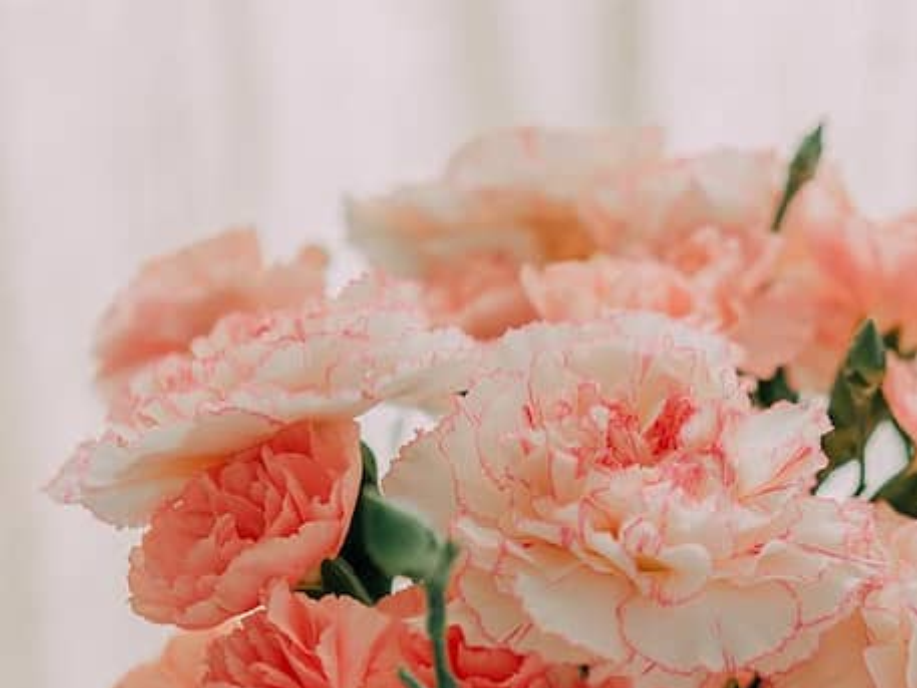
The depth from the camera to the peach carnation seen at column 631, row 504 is 61.9 cm.
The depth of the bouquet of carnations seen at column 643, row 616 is 62.3 cm.
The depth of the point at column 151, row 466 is 64.6 cm.
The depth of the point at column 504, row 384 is 63.4 cm.
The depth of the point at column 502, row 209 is 76.8 cm.
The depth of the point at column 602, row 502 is 61.9 cm.
